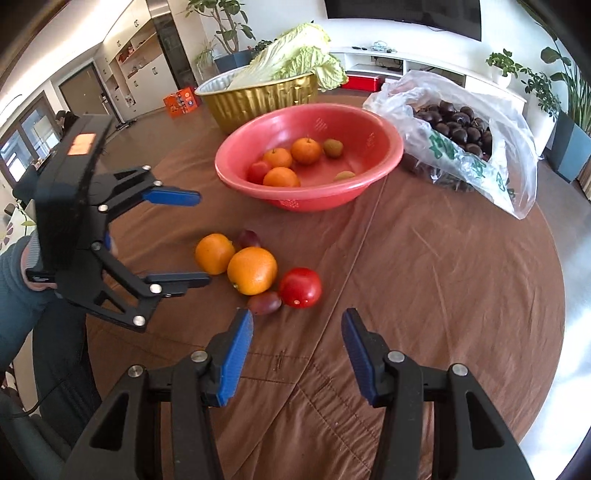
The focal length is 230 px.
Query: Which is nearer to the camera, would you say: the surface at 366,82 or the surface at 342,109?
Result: The surface at 342,109
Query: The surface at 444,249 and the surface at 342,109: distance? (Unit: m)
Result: About 0.210 meters
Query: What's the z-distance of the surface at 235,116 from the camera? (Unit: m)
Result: About 0.311 meters
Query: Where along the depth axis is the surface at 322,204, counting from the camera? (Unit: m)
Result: About 0.194 meters
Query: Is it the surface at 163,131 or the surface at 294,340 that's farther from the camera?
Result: The surface at 163,131
